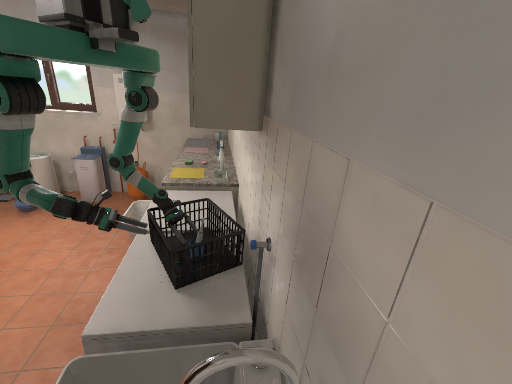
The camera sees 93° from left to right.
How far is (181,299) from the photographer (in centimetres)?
92.9

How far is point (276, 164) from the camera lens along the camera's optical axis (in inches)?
31.28

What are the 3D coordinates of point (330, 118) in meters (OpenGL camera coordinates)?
(0.131, 0.129, -0.429)

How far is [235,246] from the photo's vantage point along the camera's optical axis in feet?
3.807

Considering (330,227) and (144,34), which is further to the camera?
(144,34)

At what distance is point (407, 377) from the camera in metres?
0.251

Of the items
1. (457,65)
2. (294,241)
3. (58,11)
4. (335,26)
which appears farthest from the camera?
(58,11)

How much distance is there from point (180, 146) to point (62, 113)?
5.203ft

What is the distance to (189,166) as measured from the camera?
7.685 ft

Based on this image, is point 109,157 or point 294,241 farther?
point 109,157

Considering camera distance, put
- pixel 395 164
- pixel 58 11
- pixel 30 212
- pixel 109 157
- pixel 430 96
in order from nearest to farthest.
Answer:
pixel 430 96
pixel 395 164
pixel 58 11
pixel 109 157
pixel 30 212

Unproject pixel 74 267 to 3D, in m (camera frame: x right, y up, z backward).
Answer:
(-1.663, -0.692, -2.230)

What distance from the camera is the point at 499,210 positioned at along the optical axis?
17.3 cm

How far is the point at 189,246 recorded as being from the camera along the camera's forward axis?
0.930m

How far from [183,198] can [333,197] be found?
151.6cm

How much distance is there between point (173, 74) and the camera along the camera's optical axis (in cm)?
334.8

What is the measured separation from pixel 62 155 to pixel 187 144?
1.914 meters

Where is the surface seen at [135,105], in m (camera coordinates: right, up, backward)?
(-0.475, 0.341, -0.959)

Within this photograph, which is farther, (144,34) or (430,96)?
(144,34)

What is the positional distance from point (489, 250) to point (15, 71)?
987 mm

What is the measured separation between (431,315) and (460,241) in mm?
78

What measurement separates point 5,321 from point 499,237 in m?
2.598

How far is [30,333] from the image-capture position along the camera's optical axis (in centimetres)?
163.0
